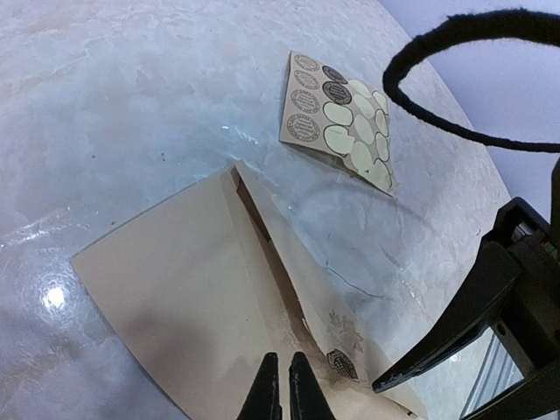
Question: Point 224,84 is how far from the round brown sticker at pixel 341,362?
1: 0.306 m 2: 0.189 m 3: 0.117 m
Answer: 2

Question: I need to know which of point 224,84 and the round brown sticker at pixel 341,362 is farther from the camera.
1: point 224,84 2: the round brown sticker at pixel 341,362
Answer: 1

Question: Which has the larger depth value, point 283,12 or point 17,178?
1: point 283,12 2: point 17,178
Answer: 1

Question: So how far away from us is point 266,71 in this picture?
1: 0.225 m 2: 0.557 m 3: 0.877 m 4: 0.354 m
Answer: 1

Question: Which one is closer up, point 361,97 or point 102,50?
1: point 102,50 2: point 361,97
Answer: 1

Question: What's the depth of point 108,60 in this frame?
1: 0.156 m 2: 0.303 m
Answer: 1

